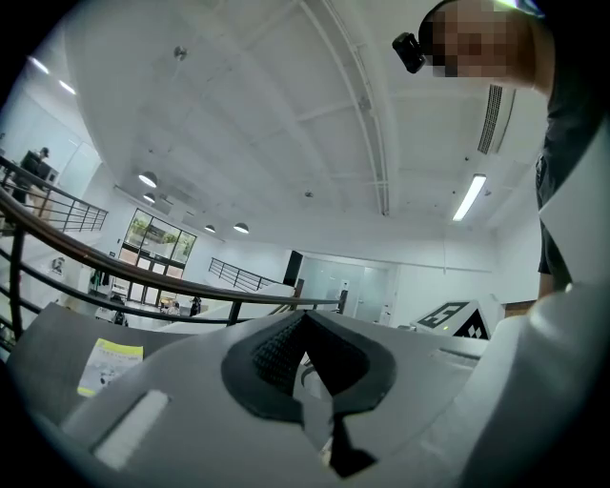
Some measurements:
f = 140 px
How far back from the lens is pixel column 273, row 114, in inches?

The camera is 81.6 inches from pixel column 273, row 114.

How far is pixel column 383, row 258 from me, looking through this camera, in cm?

332.6 centimeters or so.

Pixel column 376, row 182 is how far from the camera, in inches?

I'd say 100.4 inches.

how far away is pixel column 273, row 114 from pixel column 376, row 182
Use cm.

233.5 centimeters or so.

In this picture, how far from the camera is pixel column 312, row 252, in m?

4.386 meters, roughly.

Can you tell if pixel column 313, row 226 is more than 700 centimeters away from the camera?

No.

